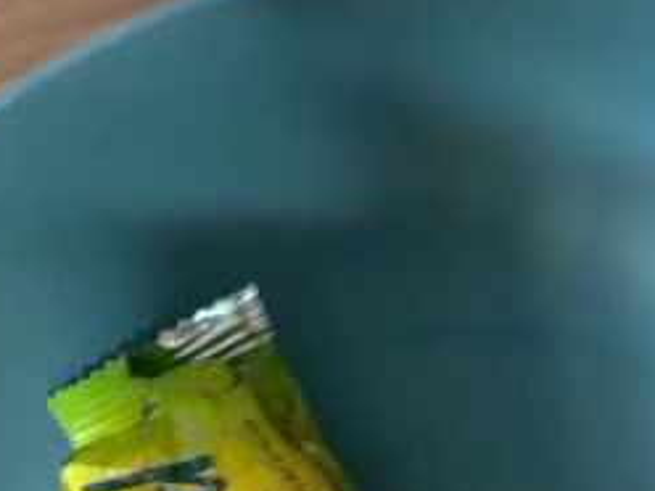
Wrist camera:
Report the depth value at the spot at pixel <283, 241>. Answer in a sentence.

The spot at pixel <283, 241> sits about 5.5 inches away.

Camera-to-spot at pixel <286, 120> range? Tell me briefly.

Around 5.0 inches.

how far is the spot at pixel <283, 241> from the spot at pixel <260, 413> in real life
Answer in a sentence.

That's roughly 1.1 inches.

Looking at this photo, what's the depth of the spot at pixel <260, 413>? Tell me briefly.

5.0 inches.

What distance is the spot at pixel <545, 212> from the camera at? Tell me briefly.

5.4 inches.

